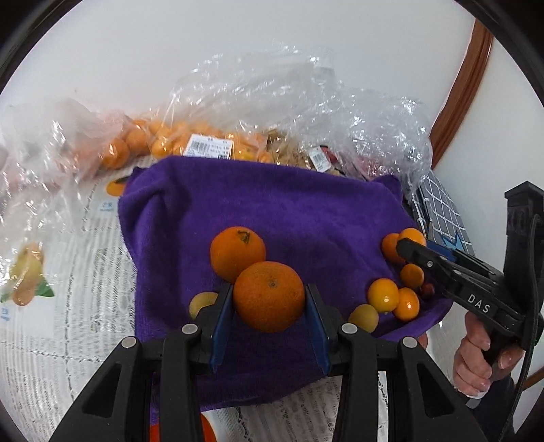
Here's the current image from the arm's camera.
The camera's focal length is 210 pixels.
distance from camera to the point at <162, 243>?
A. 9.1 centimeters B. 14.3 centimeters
B
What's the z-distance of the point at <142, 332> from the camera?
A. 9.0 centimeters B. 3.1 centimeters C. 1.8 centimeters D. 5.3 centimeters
A
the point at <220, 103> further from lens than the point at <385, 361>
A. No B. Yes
B
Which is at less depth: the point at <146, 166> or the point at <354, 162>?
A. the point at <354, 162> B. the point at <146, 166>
B
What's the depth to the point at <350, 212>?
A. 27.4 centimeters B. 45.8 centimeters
A
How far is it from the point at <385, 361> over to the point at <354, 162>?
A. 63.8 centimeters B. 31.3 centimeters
B
